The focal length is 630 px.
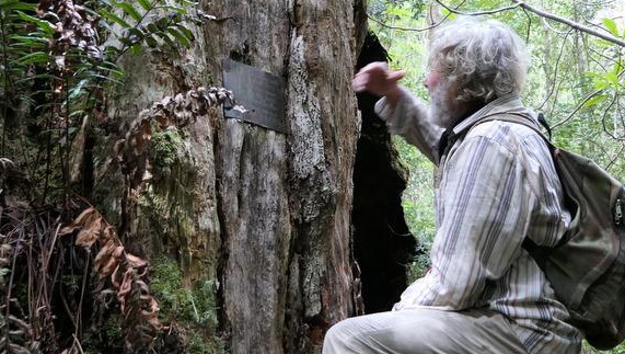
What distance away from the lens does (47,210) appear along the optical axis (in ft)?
8.82

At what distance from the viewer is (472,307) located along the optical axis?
249 centimetres

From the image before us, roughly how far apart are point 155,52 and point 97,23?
1.19ft

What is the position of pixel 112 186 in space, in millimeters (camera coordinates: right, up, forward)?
(-952, -47, 2912)

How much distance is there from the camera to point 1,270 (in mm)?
2144

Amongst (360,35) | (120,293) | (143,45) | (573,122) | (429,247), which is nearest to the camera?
(120,293)

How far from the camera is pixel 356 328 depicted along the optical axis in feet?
8.04

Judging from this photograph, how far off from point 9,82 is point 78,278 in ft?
3.11

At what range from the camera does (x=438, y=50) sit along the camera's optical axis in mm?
2901

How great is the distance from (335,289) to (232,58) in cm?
157

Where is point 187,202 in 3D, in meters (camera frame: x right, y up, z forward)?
(-0.60, -0.12, 2.98)

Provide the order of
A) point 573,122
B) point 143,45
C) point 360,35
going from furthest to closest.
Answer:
point 573,122 → point 360,35 → point 143,45

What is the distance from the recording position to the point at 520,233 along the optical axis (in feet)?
8.09

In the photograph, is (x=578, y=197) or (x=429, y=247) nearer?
(x=578, y=197)

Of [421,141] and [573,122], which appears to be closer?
[421,141]

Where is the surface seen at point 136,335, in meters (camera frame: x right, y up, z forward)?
(-0.68, -0.62, 2.38)

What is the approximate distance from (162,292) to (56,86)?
1014 mm

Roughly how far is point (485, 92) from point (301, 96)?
1.42 meters

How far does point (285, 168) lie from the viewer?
3.84 meters

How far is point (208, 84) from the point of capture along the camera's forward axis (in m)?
3.37

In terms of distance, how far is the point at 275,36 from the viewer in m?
3.99

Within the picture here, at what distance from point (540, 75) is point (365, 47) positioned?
44.5 feet
